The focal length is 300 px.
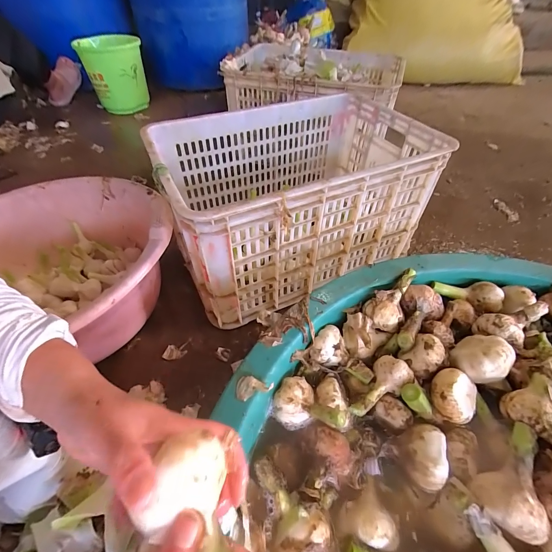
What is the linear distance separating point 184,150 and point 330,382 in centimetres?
61.6

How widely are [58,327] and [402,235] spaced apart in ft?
2.16

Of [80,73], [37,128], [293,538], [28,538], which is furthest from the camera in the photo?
[80,73]

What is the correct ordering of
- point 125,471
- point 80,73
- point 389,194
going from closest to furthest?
point 125,471
point 389,194
point 80,73

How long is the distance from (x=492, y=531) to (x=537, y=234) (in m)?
0.90

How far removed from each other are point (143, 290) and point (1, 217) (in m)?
0.43

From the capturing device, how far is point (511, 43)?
5.322 ft

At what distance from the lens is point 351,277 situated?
0.44 m

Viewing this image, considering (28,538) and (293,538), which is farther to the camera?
(28,538)

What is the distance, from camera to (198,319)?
0.63 metres

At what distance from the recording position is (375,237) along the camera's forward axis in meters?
0.66

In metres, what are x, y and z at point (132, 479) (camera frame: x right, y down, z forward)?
(-0.074, 0.106, 0.154)

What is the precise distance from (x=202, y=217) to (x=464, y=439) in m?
0.40

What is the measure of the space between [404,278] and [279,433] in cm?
26.1

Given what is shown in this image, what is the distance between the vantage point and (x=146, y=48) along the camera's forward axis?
2.20 m

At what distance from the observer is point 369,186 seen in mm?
513

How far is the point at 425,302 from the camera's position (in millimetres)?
410

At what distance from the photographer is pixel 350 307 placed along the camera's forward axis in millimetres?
419

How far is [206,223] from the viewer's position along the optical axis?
41.8 cm

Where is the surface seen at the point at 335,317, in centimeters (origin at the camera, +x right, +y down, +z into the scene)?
(8.1, 5.7, 40.8)

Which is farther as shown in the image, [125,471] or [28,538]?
[28,538]

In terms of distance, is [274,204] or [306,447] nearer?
[306,447]

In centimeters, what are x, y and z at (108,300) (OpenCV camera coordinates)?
(-23.7, 3.4, 42.2)
